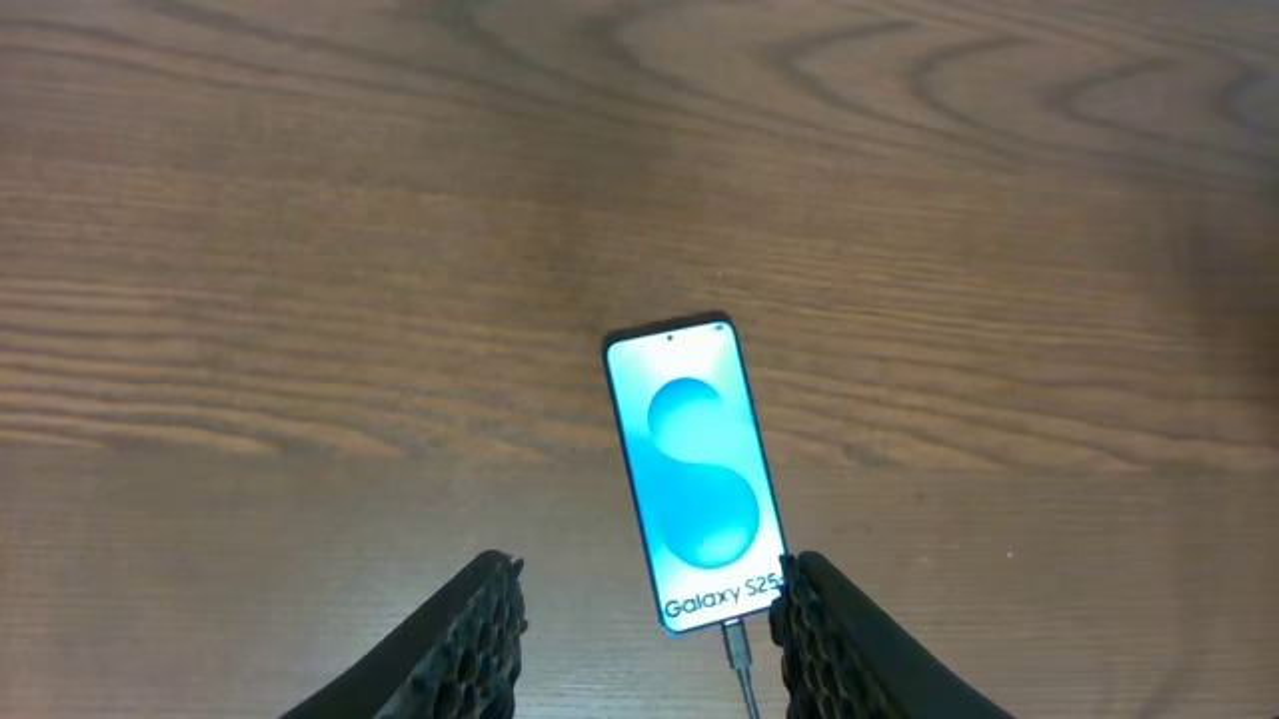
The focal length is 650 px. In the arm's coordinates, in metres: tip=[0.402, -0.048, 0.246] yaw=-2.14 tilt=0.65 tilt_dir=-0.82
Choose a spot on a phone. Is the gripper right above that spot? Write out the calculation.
Phone: pixel (704, 498)
Going straight down, the gripper lands at: (550, 503)
Offset right in the picture ≈ 0.080 m
Offset up in the picture ≈ 0.003 m
Picture right, in the arm's axes = (cos(yaw), sin(yaw)) = (cos(-2.14), sin(-2.14)) = (-0.539, -0.842)
Picture up, in the arm's axes = (-sin(yaw), cos(yaw)) = (0.842, -0.539)
Move = offset right × picture right + offset up × picture up = 0.080 × (-0.539, -0.842) + 0.003 × (0.842, -0.539) = (-0.041, -0.069) m
Target = tip + move = (0.402, -0.048) + (-0.041, -0.069) = (0.361, -0.117) m
Distance to move = √((-0.041)² + (-0.069)²) = 0.080 m
Lined up (within 0.02 m)? 0.080 ≥ 0.02, so no
